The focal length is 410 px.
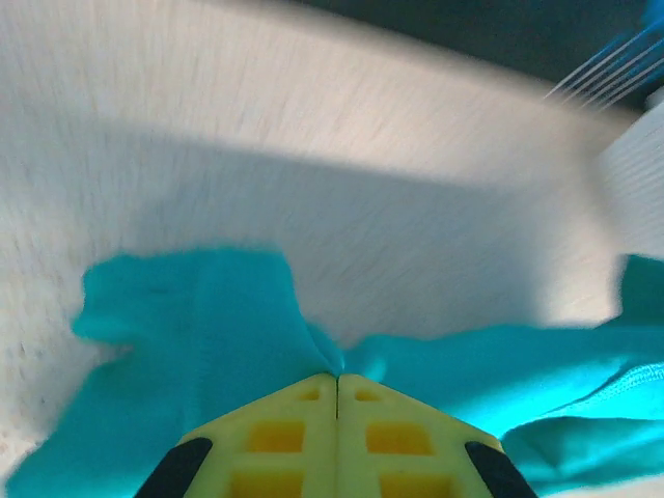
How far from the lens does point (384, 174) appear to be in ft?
1.264

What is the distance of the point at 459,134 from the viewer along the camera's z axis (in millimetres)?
448

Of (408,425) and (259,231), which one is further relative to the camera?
(259,231)

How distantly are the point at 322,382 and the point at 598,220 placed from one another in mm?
546

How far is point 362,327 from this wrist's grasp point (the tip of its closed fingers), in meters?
0.237

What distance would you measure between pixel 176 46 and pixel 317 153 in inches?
5.78

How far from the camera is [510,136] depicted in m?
0.486

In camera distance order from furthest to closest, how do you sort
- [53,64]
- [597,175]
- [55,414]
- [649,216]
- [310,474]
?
[597,175] → [649,216] → [53,64] → [55,414] → [310,474]

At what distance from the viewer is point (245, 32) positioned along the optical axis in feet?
1.211

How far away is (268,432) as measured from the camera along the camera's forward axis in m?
0.071

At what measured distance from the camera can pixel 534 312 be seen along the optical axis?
41.2 cm

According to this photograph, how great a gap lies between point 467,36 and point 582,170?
0.236 m

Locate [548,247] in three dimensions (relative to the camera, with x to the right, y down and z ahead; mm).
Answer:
(243, -1, 451)

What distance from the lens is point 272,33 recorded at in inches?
15.02

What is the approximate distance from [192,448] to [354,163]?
334mm

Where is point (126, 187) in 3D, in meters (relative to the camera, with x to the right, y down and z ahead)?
(-0.146, -0.043, 0.285)

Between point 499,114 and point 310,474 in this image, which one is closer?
point 310,474

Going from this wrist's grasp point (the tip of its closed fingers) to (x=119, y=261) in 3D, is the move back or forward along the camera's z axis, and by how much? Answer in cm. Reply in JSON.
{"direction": "forward", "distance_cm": 17.0}

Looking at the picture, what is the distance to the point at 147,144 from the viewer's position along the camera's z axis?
0.300 metres

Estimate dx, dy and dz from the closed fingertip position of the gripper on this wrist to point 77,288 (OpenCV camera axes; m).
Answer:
(-0.163, -0.009, 0.160)

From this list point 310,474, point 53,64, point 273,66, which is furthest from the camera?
point 273,66

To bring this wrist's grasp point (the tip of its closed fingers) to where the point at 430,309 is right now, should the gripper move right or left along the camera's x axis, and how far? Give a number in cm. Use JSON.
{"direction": "right", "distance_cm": 8.6}

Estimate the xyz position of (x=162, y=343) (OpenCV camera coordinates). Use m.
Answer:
(-0.100, 0.056, 0.237)

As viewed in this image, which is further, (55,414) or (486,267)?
(486,267)

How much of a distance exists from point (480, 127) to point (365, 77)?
15.2cm

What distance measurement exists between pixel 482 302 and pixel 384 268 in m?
0.111

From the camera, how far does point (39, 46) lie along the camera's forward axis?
289 mm
